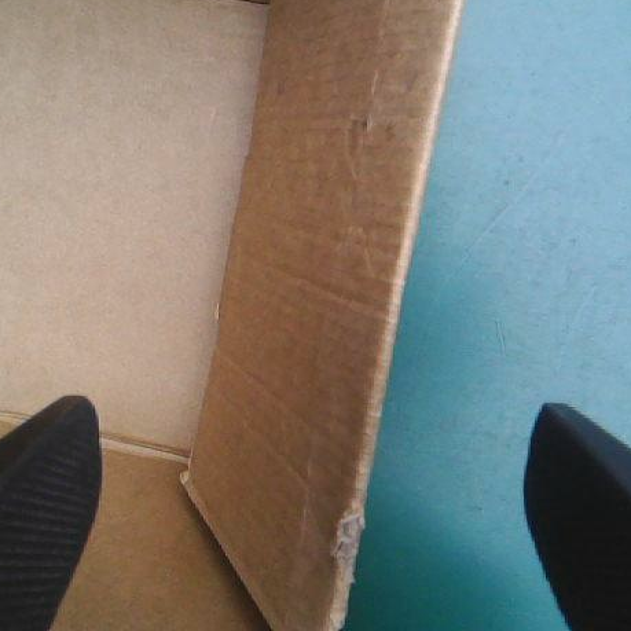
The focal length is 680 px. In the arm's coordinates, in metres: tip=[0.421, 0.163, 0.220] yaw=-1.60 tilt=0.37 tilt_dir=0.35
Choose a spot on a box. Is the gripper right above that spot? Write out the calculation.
Box: at (315, 288)
Where the gripper would land: (330, 411)
Error right in the image ≈ -0.007 m
Error up in the image ≈ 0.026 m
Image right, in the arm's axes = (cos(yaw), sin(yaw)) = (cos(-1.60), sin(-1.60)) = (-0.029, -1.000)
Image up, in the arm's axes = (-sin(yaw), cos(yaw)) = (1.000, -0.029)
Move = error right × image right + error up × image up = -0.007 × (-0.029, -1.000) + 0.026 × (1.000, -0.029) = (0.026, 0.006) m
Target = tip + move = (0.421, 0.163) + (0.026, 0.006) = (0.447, 0.169) m
Length of the move = √(0.026² + 0.006²) = 0.027 m
Lined up (within 0.02 m)? 0.027 ≥ 0.02, so no
